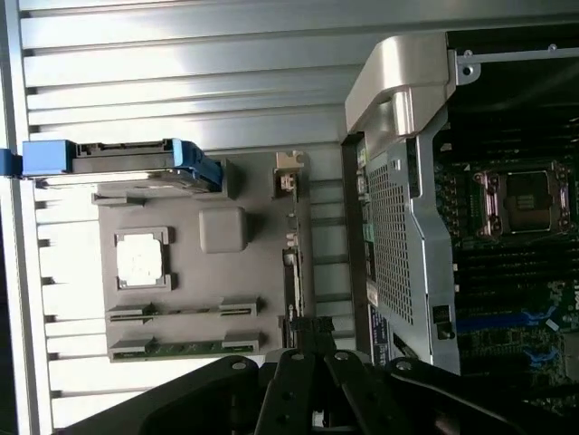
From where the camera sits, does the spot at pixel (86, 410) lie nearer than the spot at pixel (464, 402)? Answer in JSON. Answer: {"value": false}
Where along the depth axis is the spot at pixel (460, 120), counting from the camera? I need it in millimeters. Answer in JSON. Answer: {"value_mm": 354}
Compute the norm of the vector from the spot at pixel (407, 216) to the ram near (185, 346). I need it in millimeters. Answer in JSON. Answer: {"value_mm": 257}
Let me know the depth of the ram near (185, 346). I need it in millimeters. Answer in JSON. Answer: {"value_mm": 357}
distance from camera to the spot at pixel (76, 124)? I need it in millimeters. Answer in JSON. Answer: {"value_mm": 368}
